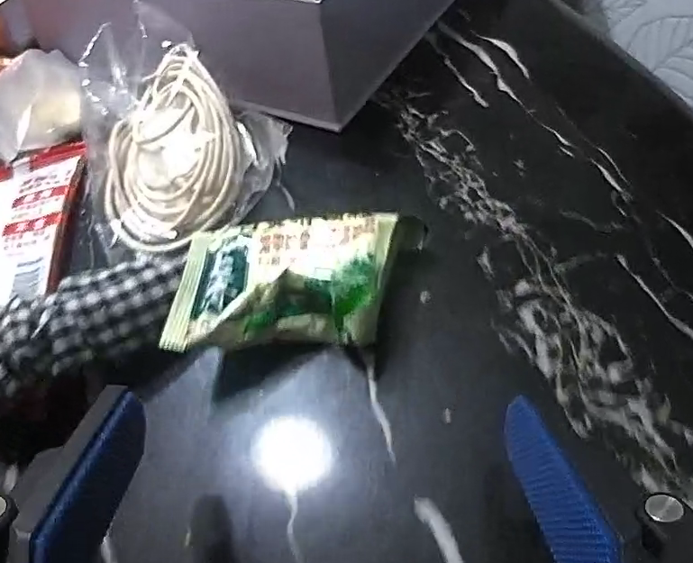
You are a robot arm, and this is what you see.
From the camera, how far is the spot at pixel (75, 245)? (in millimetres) Around 200 millimetres.
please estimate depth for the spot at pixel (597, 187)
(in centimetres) Around 18.8 centimetres.
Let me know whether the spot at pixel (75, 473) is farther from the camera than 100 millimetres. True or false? False.
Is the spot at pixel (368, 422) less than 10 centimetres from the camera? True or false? False.
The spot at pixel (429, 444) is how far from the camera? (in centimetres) Around 14.4 centimetres.
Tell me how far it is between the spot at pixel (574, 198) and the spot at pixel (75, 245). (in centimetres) Around 19.0 centimetres.
